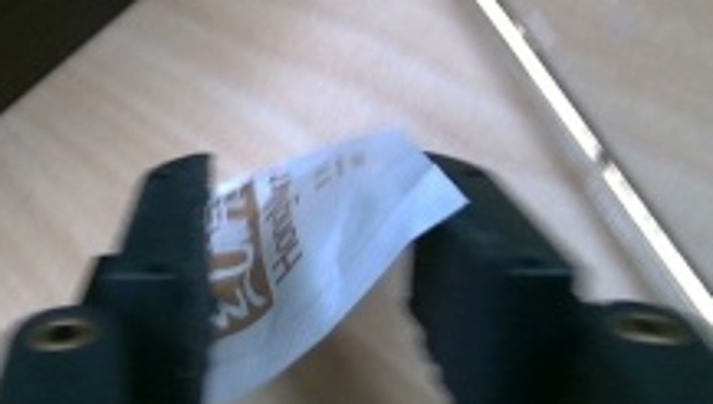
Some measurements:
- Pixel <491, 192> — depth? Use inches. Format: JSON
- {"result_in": 3.6}
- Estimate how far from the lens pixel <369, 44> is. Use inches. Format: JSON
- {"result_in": 6.5}
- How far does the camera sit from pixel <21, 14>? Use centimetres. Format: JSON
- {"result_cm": 14.8}
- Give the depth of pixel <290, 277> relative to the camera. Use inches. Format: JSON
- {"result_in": 3.5}
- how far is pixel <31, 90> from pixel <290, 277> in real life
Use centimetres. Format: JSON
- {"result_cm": 10.9}
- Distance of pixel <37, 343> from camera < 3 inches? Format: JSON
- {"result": true}
